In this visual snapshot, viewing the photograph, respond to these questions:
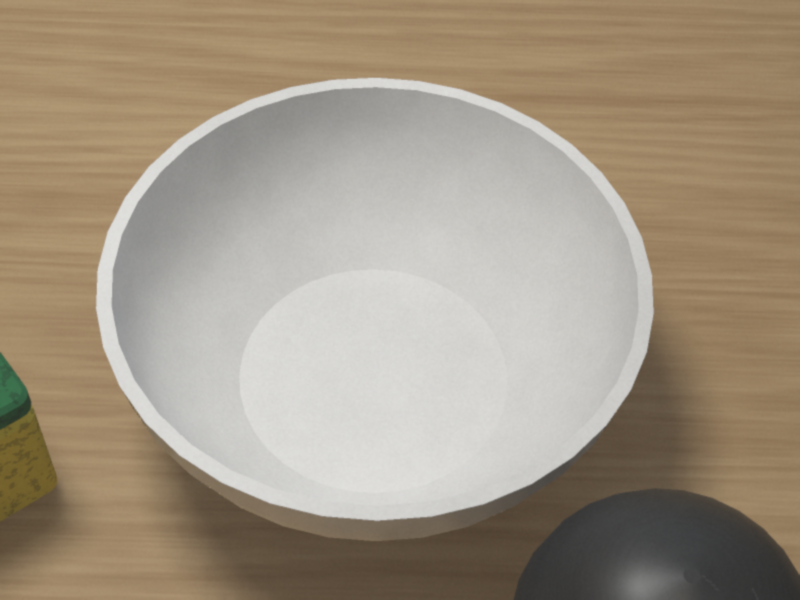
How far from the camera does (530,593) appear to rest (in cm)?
23.9

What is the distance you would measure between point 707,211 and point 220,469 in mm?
157

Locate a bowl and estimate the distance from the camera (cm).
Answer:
(374,306), 32.0 cm

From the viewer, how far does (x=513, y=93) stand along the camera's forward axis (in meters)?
0.370

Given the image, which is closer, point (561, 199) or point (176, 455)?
point (176, 455)

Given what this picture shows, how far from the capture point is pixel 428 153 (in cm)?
31.9

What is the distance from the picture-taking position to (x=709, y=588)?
0.732 feet

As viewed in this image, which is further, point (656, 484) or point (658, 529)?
point (656, 484)

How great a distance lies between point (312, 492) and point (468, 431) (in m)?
0.038

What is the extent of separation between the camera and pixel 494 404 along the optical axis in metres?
0.304

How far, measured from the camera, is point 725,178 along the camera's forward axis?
0.353m

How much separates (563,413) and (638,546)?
0.062 metres

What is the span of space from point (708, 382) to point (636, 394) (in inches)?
0.69

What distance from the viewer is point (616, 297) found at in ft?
0.949

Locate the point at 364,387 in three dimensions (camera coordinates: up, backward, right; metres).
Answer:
(-0.020, -0.306, -0.008)

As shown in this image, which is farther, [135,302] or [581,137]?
[581,137]

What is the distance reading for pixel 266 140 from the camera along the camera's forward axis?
312 mm

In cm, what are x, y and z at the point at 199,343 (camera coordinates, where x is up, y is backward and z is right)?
(-1.0, -30.3, -4.5)
